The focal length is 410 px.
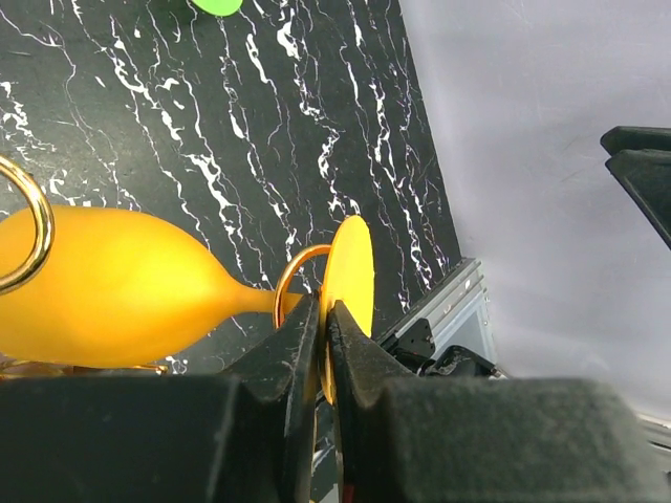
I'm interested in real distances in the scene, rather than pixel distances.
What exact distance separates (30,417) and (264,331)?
450mm

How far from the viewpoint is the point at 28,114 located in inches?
12.51

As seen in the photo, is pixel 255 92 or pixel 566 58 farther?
pixel 566 58

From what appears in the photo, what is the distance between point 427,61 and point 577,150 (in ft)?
0.848

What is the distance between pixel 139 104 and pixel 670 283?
2.296ft

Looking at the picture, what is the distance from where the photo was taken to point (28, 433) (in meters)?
0.031

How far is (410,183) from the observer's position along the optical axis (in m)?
0.640

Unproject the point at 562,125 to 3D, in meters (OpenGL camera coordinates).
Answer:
(0.322, 0.178, -0.559)

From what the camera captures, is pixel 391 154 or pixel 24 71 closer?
pixel 24 71

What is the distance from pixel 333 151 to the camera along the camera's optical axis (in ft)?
1.743

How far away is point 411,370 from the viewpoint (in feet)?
1.902

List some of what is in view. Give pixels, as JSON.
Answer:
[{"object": "copper ring", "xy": [295, 275]}]

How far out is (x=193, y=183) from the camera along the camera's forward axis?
1.342 ft

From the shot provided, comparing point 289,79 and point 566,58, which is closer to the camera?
point 289,79

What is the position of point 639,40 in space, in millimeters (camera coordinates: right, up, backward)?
(357, 246, -467)

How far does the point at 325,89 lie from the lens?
0.517m

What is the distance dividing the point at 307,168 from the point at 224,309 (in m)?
0.354

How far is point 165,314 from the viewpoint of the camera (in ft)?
0.539
